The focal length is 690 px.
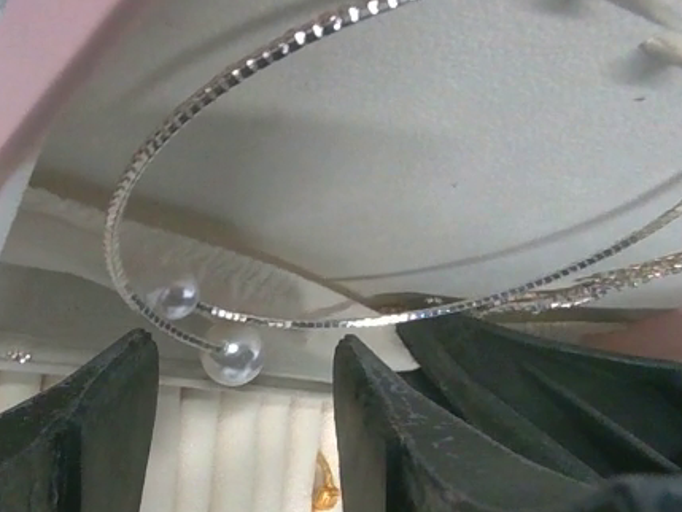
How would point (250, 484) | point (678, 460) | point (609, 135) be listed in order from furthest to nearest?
point (250, 484) > point (678, 460) > point (609, 135)

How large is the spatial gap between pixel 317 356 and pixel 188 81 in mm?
134

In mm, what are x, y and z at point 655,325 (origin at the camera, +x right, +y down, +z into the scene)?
(111, 25, 254)

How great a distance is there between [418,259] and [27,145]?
0.106 m

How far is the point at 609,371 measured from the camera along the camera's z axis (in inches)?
7.95

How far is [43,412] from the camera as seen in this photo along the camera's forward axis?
9.3cm

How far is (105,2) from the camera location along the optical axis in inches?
2.50

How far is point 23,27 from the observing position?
0.270ft

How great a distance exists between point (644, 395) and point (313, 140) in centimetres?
13.9

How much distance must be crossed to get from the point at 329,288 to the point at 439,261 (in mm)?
28

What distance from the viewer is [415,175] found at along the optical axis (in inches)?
4.98

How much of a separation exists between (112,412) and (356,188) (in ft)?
0.192

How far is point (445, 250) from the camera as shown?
0.165 meters

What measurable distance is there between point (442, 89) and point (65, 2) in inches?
2.13

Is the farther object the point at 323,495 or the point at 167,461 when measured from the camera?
the point at 323,495

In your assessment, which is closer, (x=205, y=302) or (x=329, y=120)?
(x=329, y=120)

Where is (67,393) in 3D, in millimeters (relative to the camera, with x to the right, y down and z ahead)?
(-42, 21, 102)

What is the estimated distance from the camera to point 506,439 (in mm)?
182

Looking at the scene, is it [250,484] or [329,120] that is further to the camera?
[250,484]

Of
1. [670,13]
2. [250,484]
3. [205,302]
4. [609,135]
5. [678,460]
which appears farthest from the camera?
[250,484]

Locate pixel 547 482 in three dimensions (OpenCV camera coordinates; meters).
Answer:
(0.022, 0.024, 0.076)

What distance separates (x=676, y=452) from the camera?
0.189 metres

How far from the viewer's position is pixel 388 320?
19.1cm
